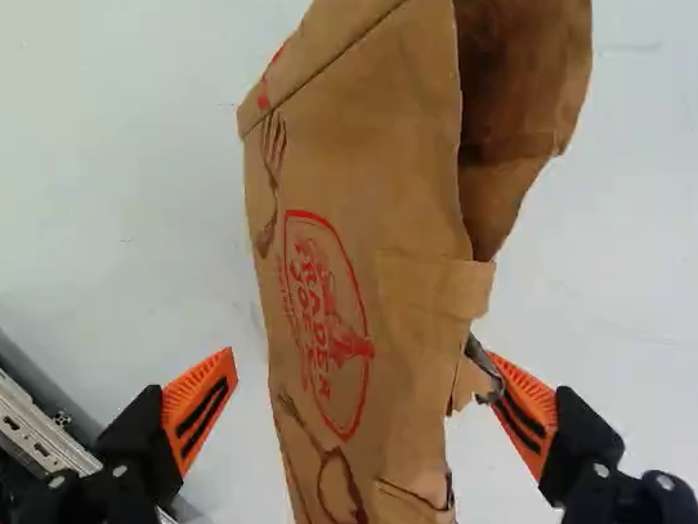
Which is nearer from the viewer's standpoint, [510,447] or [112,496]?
[112,496]

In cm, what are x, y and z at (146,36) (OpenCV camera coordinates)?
(-22.6, -25.0, 36.8)

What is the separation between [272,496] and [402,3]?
2.186 feet

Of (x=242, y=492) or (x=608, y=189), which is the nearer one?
(x=608, y=189)

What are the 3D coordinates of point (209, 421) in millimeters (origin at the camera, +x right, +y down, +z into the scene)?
(-68, 78, 145)

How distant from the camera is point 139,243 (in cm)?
41.9

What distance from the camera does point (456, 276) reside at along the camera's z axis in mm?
97

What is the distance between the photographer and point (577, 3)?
0.093 metres

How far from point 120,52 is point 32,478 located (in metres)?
0.540

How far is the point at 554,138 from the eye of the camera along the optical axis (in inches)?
3.92

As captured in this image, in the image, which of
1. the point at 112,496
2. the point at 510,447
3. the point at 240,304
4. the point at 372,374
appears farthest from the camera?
the point at 510,447

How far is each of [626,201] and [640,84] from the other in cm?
13.7

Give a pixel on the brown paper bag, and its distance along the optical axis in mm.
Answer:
[358,228], 137 mm

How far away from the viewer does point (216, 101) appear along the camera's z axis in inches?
15.07

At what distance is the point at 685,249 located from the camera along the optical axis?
1.369 ft

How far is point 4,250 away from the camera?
0.416m

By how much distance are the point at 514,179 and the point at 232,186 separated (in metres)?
0.369

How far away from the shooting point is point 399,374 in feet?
0.406
